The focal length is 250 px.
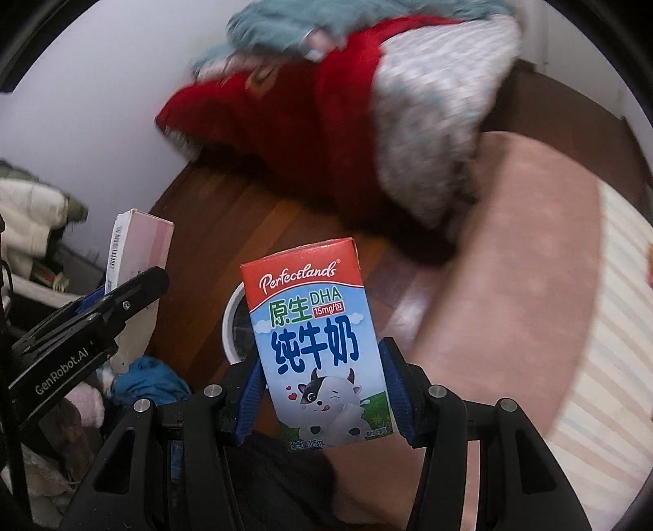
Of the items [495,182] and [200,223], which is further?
[200,223]

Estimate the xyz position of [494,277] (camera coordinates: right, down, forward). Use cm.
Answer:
(18.2, -0.2, 22.4)

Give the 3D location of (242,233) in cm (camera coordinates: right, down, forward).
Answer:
(-33.5, -18.5, 99.0)

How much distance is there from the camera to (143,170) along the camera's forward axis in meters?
1.139

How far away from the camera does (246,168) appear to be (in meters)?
1.185

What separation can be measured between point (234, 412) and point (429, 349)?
0.206m

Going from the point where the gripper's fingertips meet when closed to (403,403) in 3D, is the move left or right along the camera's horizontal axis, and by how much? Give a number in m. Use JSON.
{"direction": "right", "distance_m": 0.027}

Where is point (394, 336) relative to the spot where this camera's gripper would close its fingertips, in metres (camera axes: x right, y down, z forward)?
(0.191, 0.122, 0.528)

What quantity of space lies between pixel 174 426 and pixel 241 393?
2.7 cm

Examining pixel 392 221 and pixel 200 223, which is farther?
pixel 200 223

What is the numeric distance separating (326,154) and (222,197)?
755 millimetres

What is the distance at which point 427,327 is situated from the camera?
245mm

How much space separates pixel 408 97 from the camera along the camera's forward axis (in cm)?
35.6

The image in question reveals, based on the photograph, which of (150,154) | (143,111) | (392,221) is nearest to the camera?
(392,221)

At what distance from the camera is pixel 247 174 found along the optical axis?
45.46 inches

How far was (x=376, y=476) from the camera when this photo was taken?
0.185 metres

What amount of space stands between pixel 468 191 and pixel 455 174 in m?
0.069

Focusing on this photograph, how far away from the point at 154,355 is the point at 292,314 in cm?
113.9

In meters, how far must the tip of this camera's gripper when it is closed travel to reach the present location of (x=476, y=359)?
0.168

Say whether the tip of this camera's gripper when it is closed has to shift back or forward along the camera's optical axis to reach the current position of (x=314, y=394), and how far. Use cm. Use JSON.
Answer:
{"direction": "back", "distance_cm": 3.3}

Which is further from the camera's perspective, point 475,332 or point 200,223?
point 200,223

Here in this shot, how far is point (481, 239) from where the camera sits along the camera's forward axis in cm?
24.9

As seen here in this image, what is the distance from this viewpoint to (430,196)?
0.484 m

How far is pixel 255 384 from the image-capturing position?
0.087 metres

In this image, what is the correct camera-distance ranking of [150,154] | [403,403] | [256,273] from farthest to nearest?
[150,154], [256,273], [403,403]

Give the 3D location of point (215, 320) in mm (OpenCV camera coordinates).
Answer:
(-401, 156, 862)

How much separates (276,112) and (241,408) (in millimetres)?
716
